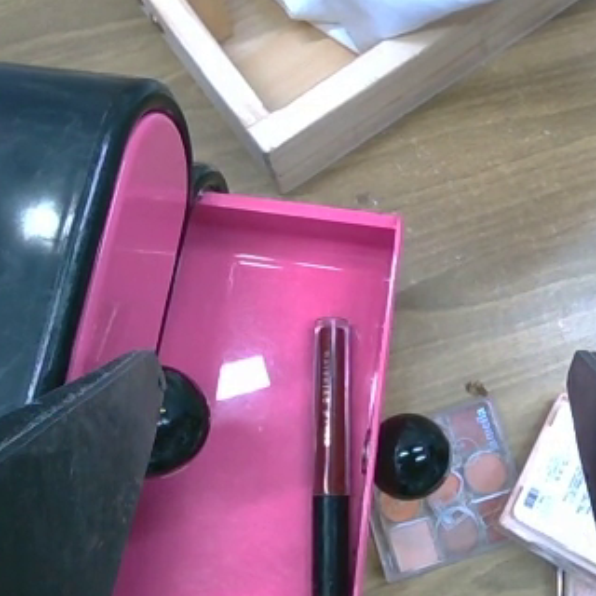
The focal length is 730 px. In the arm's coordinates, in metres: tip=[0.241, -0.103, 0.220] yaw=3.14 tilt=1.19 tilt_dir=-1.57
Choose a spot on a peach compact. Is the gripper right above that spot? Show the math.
Peach compact: at (423, 533)
Going straight down, the gripper lands at: (379, 424)
Error right in the image ≈ 0.017 m
Error up in the image ≈ -0.036 m
Image right, in the arm's axes = (cos(yaw), sin(yaw)) = (cos(3.14), sin(3.14)) = (-1.000, 0.002)
Image up, in the arm's axes = (-sin(yaw), cos(yaw)) = (-0.002, -1.000)
Move = error right · image right + error up · image up = 0.017 · (-1.000, 0.002) + (-0.036) · (-0.002, -1.000) = (-0.017, 0.036) m
Target = tip + move = (0.241, -0.103) + (-0.017, 0.036) = (0.224, -0.067) m
Distance to move = √((-0.017)² + 0.036²) = 0.040 m
Lined up (within 0.02 m)? 0.040 ≥ 0.02, so no
